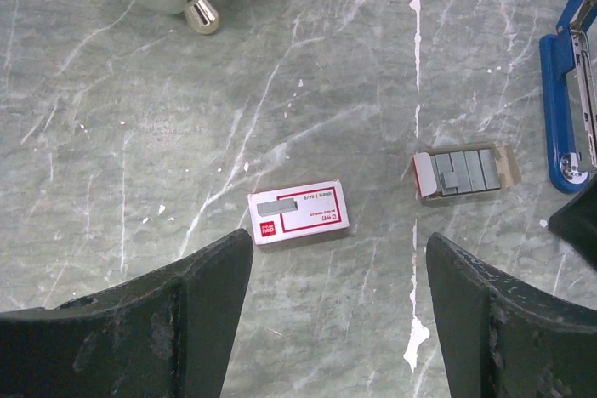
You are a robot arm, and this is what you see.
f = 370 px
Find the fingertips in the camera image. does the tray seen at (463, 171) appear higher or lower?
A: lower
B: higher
B
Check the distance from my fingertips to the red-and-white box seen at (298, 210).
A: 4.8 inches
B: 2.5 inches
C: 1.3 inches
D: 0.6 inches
A
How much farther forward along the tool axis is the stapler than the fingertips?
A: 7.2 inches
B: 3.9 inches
A
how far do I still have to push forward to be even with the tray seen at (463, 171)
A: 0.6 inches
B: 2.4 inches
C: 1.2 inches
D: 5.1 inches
D
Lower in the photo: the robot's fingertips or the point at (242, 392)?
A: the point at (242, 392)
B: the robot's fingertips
A
